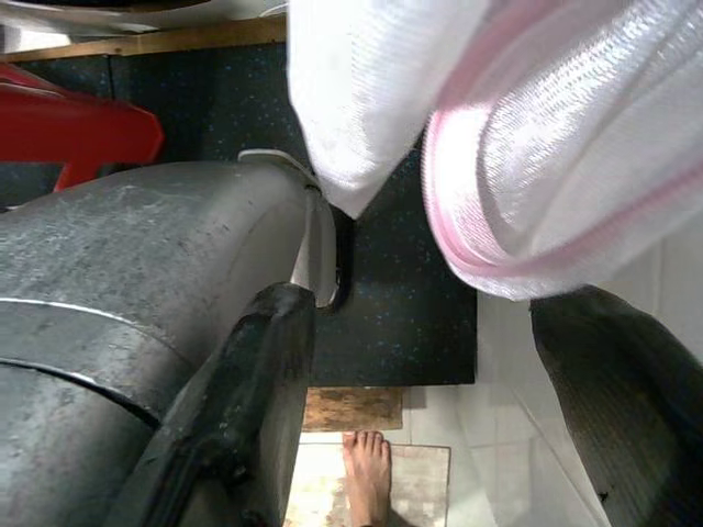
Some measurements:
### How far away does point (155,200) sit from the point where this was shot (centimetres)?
Approximately 13.6 cm.

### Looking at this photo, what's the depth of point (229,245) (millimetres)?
Approximately 132 mm.

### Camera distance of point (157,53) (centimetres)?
Approximately 59.7 cm.

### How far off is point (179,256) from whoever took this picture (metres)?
Approximately 0.115 m.

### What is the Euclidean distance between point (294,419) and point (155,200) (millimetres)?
Approximately 88 mm.

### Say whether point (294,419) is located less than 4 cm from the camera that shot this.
No.

